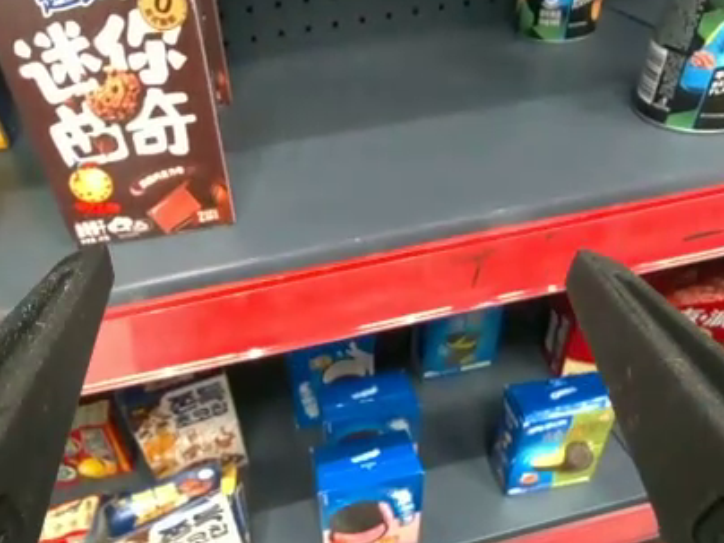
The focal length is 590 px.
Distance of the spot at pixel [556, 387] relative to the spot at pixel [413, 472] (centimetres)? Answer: 17.6 centimetres
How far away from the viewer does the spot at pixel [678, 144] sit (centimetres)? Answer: 38.6 centimetres
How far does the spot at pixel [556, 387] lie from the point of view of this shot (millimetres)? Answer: 595 millimetres
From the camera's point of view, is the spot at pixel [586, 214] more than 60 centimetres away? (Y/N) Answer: N
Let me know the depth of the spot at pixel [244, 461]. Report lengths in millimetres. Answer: 644 millimetres
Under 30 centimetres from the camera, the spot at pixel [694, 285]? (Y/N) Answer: N
